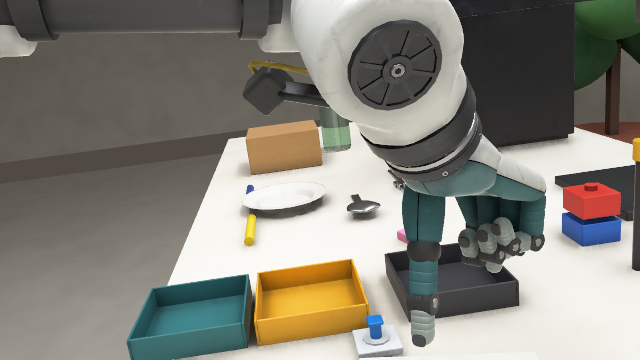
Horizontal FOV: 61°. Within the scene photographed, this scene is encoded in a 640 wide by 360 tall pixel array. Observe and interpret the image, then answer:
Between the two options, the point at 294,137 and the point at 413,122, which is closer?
the point at 413,122

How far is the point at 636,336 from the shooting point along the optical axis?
500 millimetres

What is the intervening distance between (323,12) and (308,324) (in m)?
0.392

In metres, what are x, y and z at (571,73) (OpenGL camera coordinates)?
(0.548, 0.232, -1.176)

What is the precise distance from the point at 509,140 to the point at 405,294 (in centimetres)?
74.6

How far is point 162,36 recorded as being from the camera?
615.7cm

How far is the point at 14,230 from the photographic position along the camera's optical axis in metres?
3.650

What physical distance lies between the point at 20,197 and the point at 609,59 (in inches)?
174.73

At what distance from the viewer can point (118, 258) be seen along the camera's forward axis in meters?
2.910

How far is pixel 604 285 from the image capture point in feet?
1.950

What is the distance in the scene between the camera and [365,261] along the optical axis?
73.0cm

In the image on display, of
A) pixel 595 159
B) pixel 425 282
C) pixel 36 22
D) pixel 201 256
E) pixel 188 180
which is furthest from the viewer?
pixel 188 180

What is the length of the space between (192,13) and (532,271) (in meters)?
0.523

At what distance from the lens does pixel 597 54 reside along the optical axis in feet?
7.127

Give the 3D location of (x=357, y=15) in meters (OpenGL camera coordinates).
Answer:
(0.016, 0.069, -0.227)

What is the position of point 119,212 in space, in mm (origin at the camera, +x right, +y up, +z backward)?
(-1396, -226, -3759)

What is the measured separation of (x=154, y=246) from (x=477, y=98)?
2307mm

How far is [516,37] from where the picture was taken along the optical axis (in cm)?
114.6

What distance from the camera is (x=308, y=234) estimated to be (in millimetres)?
853

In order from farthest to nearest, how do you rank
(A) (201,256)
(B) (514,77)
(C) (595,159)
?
(B) (514,77) > (C) (595,159) > (A) (201,256)

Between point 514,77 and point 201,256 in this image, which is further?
point 514,77

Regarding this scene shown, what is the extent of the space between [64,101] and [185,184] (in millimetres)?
2875

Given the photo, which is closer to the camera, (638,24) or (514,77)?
(514,77)
